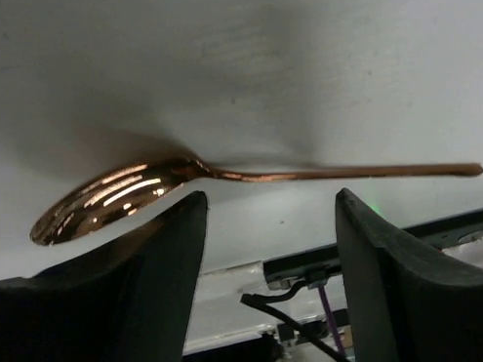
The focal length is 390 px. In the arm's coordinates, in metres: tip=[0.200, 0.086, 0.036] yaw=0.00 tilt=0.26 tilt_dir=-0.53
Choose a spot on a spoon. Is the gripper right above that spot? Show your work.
Spoon: pixel (122, 191)
Going straight down, the gripper lands at: (260, 154)
Offset right in the image: about -0.049 m
Offset up in the image: about 0.018 m, after correcting for the viewing angle (in raw pixels, the point is below the landing spot)
Image right, in the arm's axes = (cos(yaw), sin(yaw)) = (cos(0.00), sin(0.00)) = (1.000, 0.000)
Image up, in the arm's axes = (-sin(yaw), cos(yaw)) = (0.000, 1.000)
Move = offset right * image right + offset up * image up = -0.049 * (1.000, 0.000) + 0.018 * (0.000, 1.000) = (-0.049, 0.018) m
Goal = tip + move = (0.200, 0.086) + (-0.049, 0.018) = (0.151, 0.104) m
Distance to move = sqrt((-0.049)^2 + 0.018^2) = 0.052 m
Lined up (within 0.02 m)? 0.052 >= 0.02, so no
